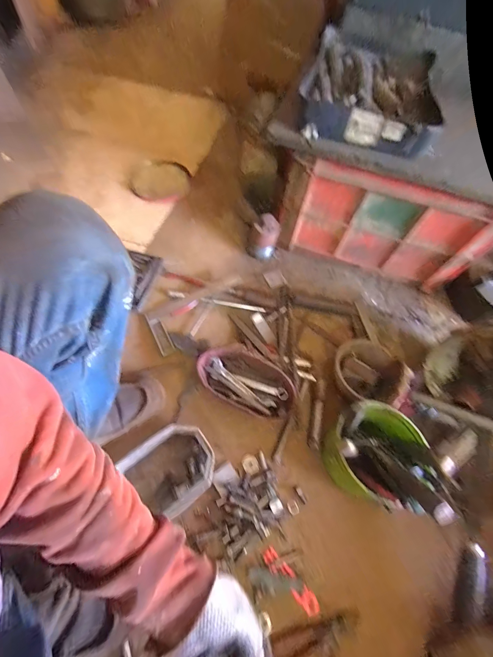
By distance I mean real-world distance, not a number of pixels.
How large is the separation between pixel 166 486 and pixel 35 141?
1109 mm

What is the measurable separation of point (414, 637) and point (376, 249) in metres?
0.75

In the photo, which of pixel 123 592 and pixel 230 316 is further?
pixel 230 316

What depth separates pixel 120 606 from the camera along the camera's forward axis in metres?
0.28

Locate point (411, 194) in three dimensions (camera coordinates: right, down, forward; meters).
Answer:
(0.338, -0.275, 0.578)

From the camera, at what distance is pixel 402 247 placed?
2.277ft

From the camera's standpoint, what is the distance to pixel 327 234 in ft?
2.41

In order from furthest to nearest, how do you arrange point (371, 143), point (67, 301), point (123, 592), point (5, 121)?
point (5, 121), point (371, 143), point (123, 592), point (67, 301)

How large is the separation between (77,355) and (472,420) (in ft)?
2.20

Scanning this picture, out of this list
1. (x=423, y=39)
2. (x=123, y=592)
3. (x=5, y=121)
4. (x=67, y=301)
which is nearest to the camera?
(x=67, y=301)

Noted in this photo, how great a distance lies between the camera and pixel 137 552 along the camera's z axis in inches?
11.32

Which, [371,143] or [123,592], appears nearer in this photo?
[123,592]

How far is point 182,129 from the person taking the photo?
0.98 m

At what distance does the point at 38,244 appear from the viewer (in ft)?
0.71

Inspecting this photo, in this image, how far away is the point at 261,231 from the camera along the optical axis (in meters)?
0.73

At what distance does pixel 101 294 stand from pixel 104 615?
0.46 metres

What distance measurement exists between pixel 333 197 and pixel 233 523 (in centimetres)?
69.5

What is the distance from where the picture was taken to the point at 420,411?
24.84 inches

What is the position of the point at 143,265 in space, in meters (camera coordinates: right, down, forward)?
(-0.260, -0.159, 0.709)

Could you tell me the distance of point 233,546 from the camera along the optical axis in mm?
492

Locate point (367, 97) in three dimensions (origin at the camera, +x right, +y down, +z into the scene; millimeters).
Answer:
(237, -452, 551)

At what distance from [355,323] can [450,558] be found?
0.47 m

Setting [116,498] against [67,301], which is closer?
[67,301]
